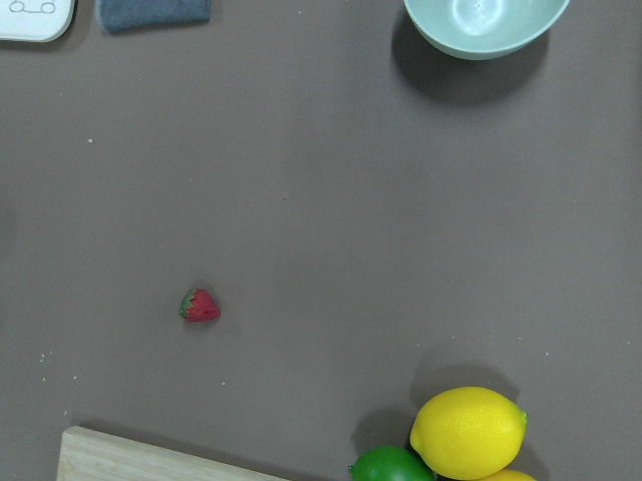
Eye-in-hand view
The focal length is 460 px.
* **real distance the surface at column 622, row 460 to the surface at column 458, row 301 (cm):** 18
* **the surface at column 622, row 460 range from camera (cm):** 38
* **d(the surface at column 293, row 255, the surface at column 80, row 102) (cm):** 29
* **the surface at column 487, row 222 depth from viewpoint (cm):** 41
